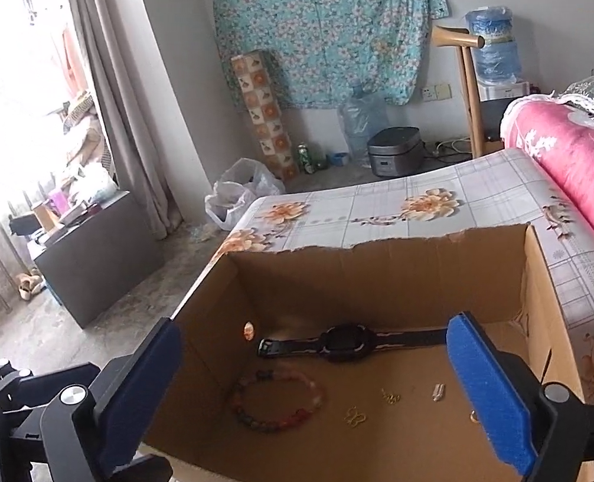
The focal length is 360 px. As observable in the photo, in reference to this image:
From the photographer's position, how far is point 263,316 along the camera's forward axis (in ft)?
1.354

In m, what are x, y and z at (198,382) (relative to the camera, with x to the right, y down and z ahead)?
(-0.092, 0.131, 0.312)

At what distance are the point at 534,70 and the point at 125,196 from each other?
2245 millimetres

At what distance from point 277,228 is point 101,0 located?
5.424 feet

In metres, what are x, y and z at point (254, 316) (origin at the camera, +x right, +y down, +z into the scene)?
(-0.049, 0.087, 0.410)

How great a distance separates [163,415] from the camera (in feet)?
0.852

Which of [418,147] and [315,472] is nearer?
[315,472]

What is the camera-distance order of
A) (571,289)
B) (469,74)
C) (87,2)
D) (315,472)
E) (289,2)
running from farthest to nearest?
1. (289,2)
2. (87,2)
3. (469,74)
4. (571,289)
5. (315,472)

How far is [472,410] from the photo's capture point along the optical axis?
0.817 ft

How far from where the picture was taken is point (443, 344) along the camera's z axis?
1.049 ft

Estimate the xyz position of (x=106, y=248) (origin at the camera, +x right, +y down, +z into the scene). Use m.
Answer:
(-0.852, 0.042, 1.469)

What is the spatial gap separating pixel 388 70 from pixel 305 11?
580 mm

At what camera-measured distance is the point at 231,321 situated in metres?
0.368

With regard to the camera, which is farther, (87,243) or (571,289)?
(87,243)

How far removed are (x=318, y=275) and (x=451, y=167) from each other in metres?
0.436

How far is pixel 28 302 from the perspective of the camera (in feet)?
6.025

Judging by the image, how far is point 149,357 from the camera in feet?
0.299

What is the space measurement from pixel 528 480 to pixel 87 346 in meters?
1.606

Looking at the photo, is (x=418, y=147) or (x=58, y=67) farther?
(x=58, y=67)

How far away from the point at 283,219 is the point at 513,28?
5.962ft

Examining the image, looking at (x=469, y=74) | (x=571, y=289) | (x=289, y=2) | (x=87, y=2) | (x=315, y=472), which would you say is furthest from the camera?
(x=289, y=2)

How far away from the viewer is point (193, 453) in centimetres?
27.6

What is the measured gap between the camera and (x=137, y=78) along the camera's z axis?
1.596 m
